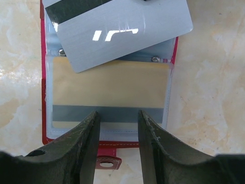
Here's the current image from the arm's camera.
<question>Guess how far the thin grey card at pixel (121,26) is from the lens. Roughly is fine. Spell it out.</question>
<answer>Thirteen centimetres.</answer>
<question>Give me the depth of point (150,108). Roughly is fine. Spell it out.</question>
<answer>Sixteen centimetres.</answer>
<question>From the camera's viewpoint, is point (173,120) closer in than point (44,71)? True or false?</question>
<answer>False.</answer>
